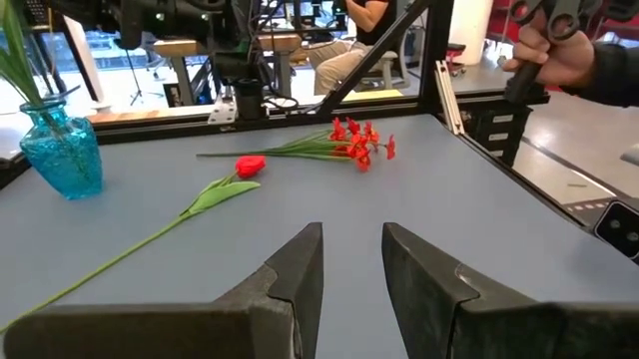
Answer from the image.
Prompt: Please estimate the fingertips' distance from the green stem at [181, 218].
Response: Approximately 13.1 in

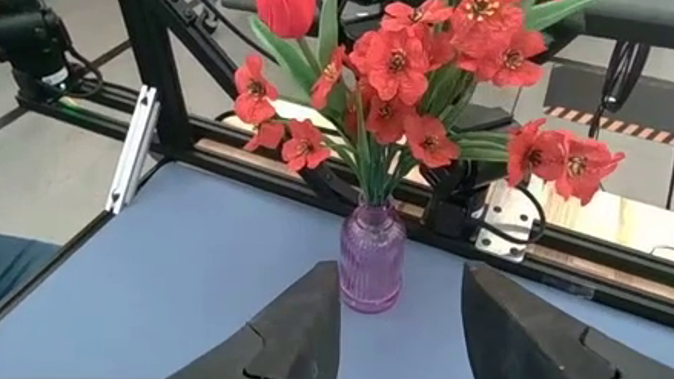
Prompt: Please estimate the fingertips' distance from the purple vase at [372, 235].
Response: Approximately 12.5 in

